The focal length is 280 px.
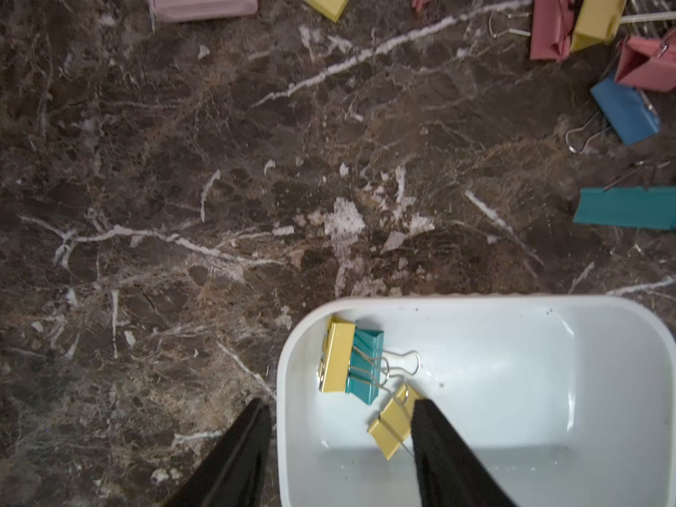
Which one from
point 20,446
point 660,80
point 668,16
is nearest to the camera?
point 660,80

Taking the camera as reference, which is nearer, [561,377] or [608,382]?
[608,382]

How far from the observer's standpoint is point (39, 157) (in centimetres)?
24.3

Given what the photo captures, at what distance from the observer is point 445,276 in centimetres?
23.4

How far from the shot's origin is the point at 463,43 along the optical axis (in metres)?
0.22

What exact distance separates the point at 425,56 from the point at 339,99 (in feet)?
0.24

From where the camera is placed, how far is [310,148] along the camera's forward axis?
233 mm

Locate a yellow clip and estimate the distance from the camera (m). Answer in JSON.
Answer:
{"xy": [393, 423], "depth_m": 0.226}

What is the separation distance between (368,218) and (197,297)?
0.16m

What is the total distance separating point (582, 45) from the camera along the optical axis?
0.21 m

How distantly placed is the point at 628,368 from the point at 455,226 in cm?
14.4

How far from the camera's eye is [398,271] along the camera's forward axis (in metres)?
0.23

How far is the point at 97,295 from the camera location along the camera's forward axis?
247 mm

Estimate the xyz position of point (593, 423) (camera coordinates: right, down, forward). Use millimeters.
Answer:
(196, 122, 215)

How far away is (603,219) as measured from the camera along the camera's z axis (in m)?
0.20

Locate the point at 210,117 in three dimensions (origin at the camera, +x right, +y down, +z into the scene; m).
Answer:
(-0.105, -0.105, 0.235)

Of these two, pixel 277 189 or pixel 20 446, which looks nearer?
pixel 277 189

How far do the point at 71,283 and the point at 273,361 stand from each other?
0.607 ft
